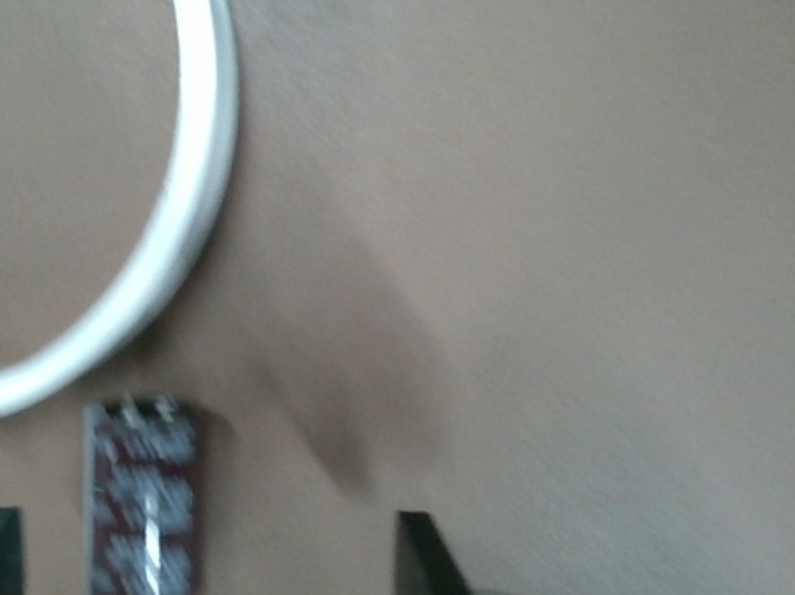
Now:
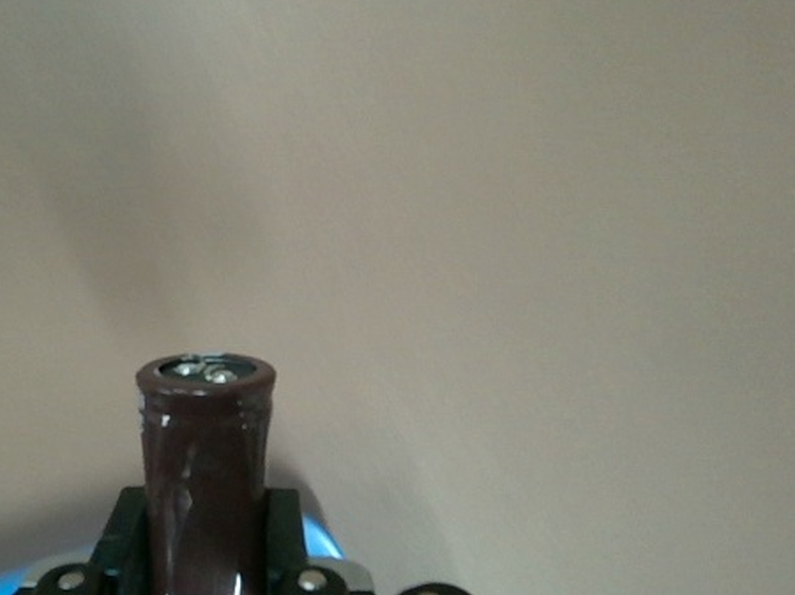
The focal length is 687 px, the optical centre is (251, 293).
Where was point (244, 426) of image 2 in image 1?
moved
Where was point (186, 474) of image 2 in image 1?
moved
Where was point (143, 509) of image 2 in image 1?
on the gripper
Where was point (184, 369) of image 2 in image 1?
moved
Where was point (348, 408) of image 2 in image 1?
out of view
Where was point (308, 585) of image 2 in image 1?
on the gripper
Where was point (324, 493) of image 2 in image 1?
out of view
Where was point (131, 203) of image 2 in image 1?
out of view
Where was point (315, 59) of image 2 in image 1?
out of view
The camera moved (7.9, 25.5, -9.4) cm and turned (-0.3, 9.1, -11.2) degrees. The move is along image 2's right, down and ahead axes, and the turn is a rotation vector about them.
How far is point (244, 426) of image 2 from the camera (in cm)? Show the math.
In image 1: it moved, so can't triangulate
Depth ≈ 14.0 cm
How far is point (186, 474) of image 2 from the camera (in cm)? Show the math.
In image 1: it moved, so can't triangulate
Depth ≈ 13.9 cm
